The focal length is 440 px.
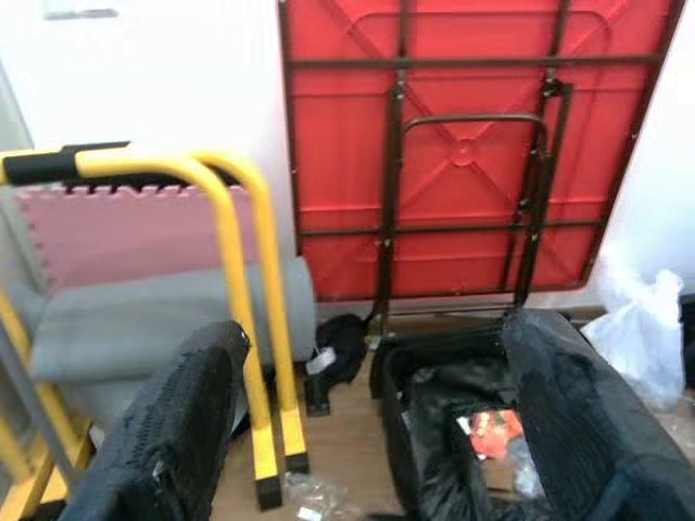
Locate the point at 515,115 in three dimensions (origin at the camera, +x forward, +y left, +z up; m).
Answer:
(0.983, -0.366, 0.322)

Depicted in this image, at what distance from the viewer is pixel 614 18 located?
927 millimetres

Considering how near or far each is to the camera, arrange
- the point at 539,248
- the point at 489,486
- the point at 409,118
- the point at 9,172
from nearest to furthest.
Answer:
the point at 9,172 → the point at 489,486 → the point at 409,118 → the point at 539,248

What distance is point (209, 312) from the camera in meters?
0.907

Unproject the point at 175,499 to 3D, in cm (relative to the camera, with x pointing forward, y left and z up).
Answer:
(6.5, 2.6, -3.6)

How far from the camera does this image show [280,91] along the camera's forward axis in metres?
0.979

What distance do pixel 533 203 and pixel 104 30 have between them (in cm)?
102.3

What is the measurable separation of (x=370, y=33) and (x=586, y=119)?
0.549 metres

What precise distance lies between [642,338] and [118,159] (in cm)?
126.7

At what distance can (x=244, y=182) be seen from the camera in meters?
0.771

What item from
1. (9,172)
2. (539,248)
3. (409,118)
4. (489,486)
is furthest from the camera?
(539,248)

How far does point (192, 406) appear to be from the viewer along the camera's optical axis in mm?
72

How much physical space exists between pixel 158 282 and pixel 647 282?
1400mm

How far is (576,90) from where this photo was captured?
39.07 inches

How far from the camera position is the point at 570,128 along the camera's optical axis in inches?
40.78

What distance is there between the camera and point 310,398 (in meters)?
1.132

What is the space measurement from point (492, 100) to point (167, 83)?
71.8cm

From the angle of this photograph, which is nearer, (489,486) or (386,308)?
(489,486)

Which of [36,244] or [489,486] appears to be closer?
[489,486]

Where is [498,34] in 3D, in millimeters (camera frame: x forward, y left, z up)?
(918, -309, 472)

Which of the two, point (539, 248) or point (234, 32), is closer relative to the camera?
point (234, 32)

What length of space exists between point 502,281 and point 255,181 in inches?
30.17

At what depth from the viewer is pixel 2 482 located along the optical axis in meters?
0.915
